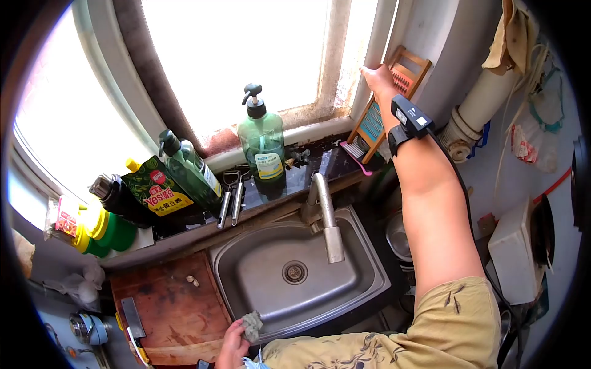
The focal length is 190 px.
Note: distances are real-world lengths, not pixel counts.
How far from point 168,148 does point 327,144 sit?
44.7cm

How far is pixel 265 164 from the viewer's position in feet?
1.42

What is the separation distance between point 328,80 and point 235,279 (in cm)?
80.1

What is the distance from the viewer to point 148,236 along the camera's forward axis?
1.355 feet

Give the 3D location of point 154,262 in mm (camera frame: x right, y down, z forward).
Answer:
(-546, 299, 514)

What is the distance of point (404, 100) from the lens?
0.21m

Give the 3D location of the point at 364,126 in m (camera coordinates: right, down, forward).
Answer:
(0.188, -0.166, 0.501)

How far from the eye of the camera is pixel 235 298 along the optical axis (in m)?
0.67

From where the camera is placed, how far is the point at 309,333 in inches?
19.07

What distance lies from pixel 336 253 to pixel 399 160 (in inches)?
7.12

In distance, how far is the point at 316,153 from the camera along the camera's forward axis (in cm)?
57.4

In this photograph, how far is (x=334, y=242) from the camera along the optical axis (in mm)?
308

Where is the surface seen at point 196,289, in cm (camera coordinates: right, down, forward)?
(-34.3, 35.6, 49.5)

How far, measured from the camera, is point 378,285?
55.6cm

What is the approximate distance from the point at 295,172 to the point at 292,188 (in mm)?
67

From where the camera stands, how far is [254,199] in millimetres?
492
